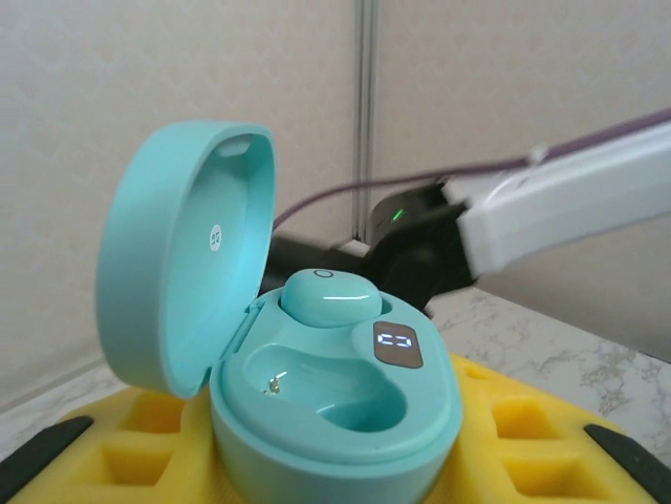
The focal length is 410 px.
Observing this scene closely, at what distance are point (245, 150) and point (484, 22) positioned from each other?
796 mm

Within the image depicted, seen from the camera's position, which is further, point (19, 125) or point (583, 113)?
point (583, 113)

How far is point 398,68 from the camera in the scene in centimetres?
86.4

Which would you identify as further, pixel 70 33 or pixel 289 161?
pixel 289 161

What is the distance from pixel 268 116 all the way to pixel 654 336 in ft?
2.594

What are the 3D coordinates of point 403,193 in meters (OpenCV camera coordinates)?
(0.052, -0.043, 0.305)

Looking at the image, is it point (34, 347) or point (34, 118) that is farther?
point (34, 347)

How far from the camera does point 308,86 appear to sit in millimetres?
810

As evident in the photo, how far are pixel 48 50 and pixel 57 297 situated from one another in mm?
331

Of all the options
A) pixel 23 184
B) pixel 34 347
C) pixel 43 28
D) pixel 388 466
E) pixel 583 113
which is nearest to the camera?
pixel 388 466

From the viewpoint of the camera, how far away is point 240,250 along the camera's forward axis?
9.2 cm

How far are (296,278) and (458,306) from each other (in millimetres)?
747

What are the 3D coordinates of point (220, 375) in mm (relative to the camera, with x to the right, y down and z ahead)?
(-17, 19, 63)

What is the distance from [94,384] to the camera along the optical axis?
59.8 centimetres

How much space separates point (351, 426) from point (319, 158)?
0.869 m

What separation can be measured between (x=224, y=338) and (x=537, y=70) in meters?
0.784

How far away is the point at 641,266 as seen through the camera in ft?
2.238

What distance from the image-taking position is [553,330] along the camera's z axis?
71.2cm

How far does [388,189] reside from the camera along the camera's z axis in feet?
3.266

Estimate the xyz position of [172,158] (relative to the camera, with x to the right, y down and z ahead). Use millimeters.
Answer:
(-20, -11, 50)

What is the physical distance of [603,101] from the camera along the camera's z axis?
64.0 cm

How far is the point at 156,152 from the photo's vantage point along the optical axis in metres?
0.051

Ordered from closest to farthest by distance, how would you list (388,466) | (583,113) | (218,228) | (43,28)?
(388,466)
(218,228)
(43,28)
(583,113)
